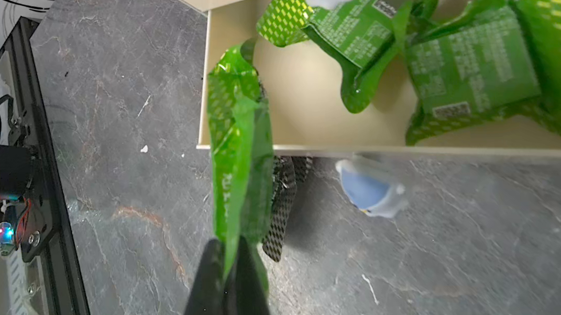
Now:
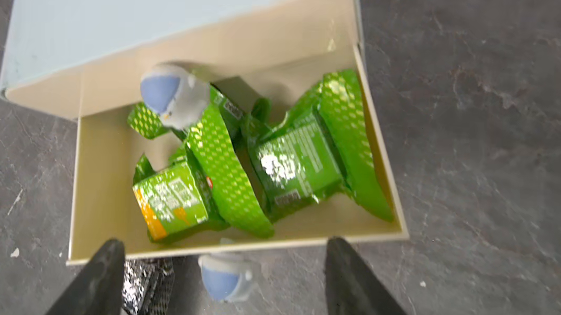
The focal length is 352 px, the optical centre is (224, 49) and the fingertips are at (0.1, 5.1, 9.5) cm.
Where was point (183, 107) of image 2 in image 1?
out of view
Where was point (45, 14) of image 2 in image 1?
out of view
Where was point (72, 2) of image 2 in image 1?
out of view
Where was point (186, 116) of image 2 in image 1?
out of view
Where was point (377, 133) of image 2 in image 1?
out of view
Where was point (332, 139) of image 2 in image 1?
[534, 42]
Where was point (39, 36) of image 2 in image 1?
out of view
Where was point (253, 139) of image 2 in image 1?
[409, 37]
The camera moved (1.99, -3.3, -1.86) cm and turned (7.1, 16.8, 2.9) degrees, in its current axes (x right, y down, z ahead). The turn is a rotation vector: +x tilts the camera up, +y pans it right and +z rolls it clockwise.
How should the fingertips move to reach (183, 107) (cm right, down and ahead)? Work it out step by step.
Same point in image 1: out of view, so can't triangulate
Depth ≈ 15.5 cm
Right of the camera ≈ -1.8 cm
Down from the camera ≈ 2.4 cm
Offset = (right, down, depth) − fingertips = (-1.8, 2.4, 15.5) − (0.1, 5.1, 9.5) = (-1.9, -2.7, 6.0) cm
Between the fingers? no
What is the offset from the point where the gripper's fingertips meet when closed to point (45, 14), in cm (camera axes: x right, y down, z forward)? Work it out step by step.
Same point in image 1: out of view, so can't triangulate
Depth ≈ 17.3 cm
Right of the camera = (x − centre x) × depth / focal length = (45 − 224) × 17.3 / 352 = -8.8 cm
Down from the camera = (y − centre y) × depth / focal length = (14 − 49) × 17.3 / 352 = -1.7 cm
Offset = (right, down, depth) − fingertips = (-8.8, -1.7, 17.3) − (0.1, 5.1, 9.5) = (-8.9, -6.8, 7.8) cm
Between the fingers? no
